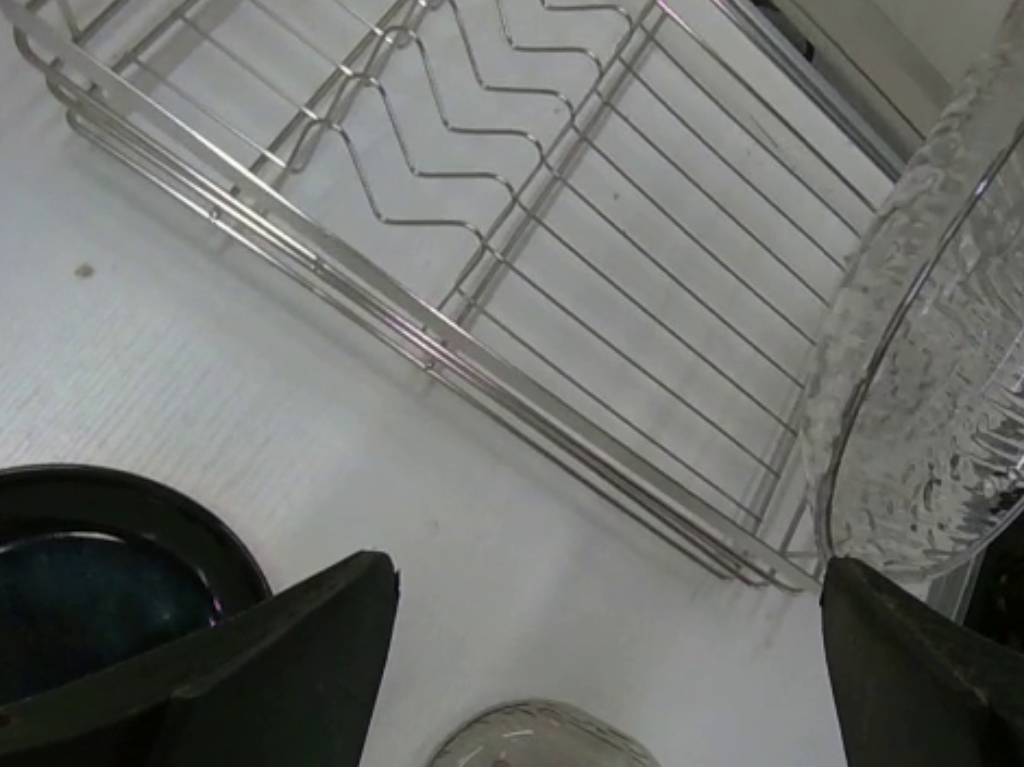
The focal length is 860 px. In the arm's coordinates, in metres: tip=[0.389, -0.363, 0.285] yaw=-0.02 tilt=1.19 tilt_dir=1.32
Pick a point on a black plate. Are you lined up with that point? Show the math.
Black plate: at (86, 567)
Going straight down, the gripper lands at: (318, 643)
Offset right in the image ≈ -0.091 m
Offset up in the image ≈ 0.024 m
Image right, in the arm's axes = (cos(yaw), sin(yaw)) = (cos(-0.02), sin(-0.02)) = (1.000, -0.020)
Image up, in the arm's axes = (-sin(yaw), cos(yaw)) = (0.020, 1.000)
Move = offset right * image right + offset up * image up = -0.091 * (1.000, -0.020) + 0.024 * (0.020, 1.000) = (-0.091, 0.026) m
Target = tip + move = (0.389, -0.363) + (-0.091, 0.026) = (0.298, -0.337) m
Length of the move = sqrt((-0.091)^2 + 0.026^2) = 0.095 m
Lined up (within 0.02 m)? 0.095 >= 0.02, so no
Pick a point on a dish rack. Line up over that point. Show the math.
Dish rack: at (565, 177)
Going straight down, the gripper lands at: (318, 643)
Offset right in the image ≈ 0.106 m
Offset up in the image ≈ 0.257 m
Image right, in the arm's axes = (cos(yaw), sin(yaw)) = (cos(-0.02), sin(-0.02)) = (1.000, -0.020)
Image up, in the arm's axes = (-sin(yaw), cos(yaw)) = (0.020, 1.000)
Move = offset right * image right + offset up * image up = 0.106 * (1.000, -0.020) + 0.257 * (0.020, 1.000) = (0.111, 0.255) m
Target = tip + move = (0.389, -0.363) + (0.111, 0.255) = (0.500, -0.108) m
Length of the move = sqrt(0.111^2 + 0.255^2) = 0.278 m
Lined up to begin with (within 0.02 m)? 0.278 >= 0.02, so no
